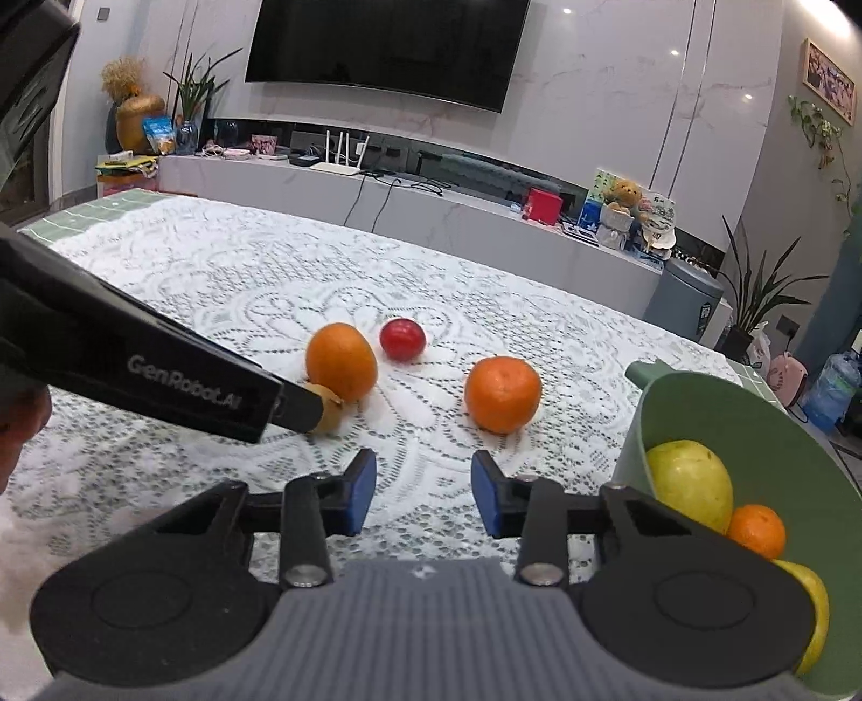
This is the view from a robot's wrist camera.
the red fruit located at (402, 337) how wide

About 3.0 cm.

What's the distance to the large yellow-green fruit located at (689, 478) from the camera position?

About 15.3 cm.

